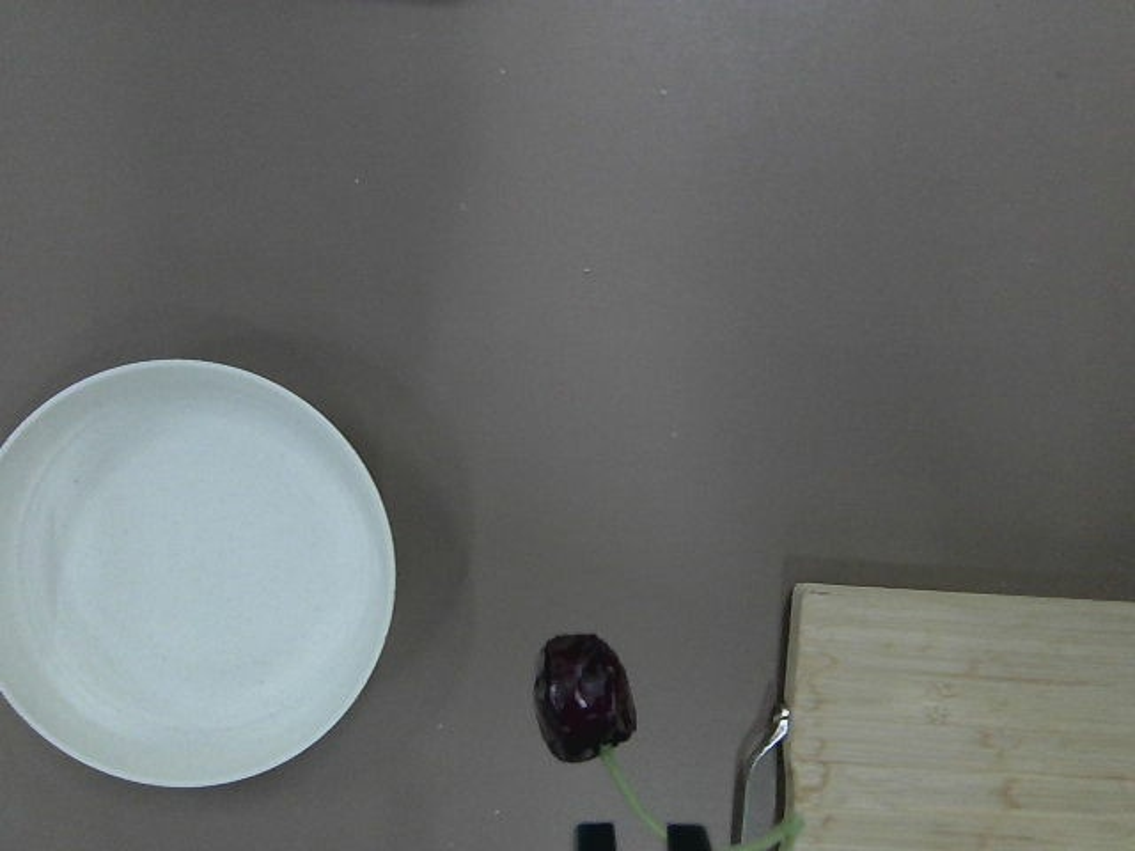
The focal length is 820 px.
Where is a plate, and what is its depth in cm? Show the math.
Position in the image: (199, 550)
Endpoints: (197, 362), (197, 784)
Span in the image = 784 − 362 = 422 px
Physical span ≈ 20.1 cm
Depth = focal length × physical span ÷ span in the image = 820 × 20.1 ÷ 422 = 39.1 cm
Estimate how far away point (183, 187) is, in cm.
40.0
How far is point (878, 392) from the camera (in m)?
0.412
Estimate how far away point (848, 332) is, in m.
0.410
